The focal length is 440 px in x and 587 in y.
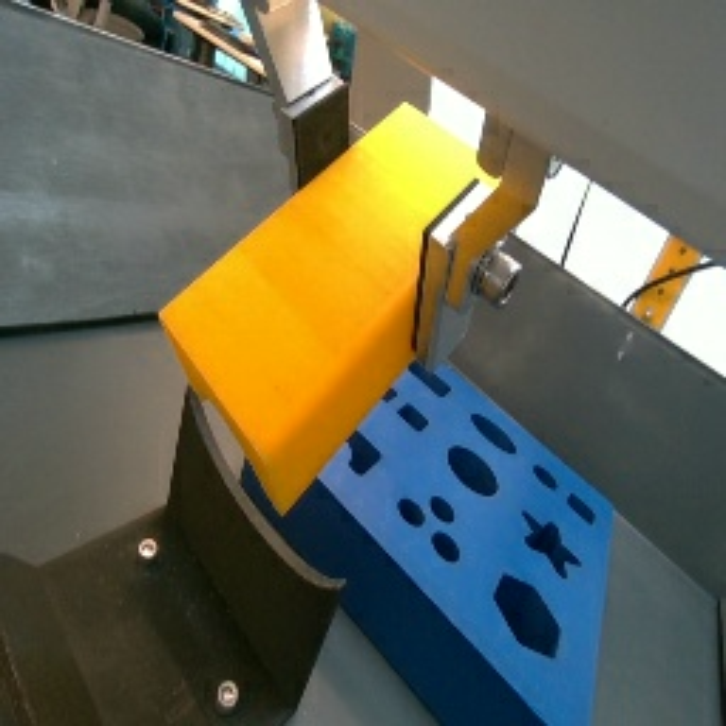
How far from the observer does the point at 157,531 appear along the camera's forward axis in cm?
25.5

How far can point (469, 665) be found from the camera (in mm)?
233

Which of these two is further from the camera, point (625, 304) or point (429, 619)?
point (625, 304)

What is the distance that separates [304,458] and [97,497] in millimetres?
214

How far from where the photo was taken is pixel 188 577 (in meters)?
0.243

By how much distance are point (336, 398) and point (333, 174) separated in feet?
0.182

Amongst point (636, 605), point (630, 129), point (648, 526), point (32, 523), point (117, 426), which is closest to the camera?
point (630, 129)

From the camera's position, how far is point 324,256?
0.391 ft

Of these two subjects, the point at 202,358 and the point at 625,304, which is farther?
the point at 625,304

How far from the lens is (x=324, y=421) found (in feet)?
0.354

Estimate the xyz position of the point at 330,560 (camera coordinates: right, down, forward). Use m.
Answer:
(-0.015, 0.093, 0.277)

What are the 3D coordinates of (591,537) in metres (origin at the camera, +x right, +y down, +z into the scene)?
(0.185, 0.102, 0.343)

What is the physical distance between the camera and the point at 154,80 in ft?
1.455

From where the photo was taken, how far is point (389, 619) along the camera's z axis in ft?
0.845

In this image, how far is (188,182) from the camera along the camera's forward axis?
1.481 feet

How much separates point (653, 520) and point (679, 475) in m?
0.045

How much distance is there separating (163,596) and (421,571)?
140 millimetres

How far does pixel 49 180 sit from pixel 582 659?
1.509 feet

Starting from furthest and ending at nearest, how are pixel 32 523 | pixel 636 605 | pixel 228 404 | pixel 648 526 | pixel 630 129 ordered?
1. pixel 648 526
2. pixel 636 605
3. pixel 32 523
4. pixel 228 404
5. pixel 630 129

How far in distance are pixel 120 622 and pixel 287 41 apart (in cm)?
21.0

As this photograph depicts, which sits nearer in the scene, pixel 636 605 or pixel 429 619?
pixel 429 619

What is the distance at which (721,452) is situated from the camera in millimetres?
449

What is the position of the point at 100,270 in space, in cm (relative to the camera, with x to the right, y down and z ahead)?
(-21.6, -5.9, 37.3)
